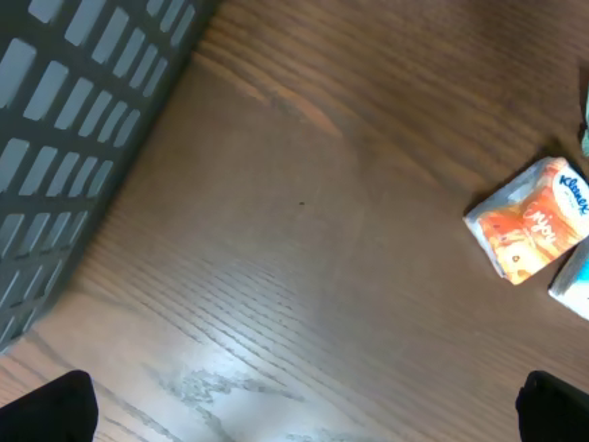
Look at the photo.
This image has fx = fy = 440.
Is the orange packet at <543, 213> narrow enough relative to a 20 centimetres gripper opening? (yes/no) yes
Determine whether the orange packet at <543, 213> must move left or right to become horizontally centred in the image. left
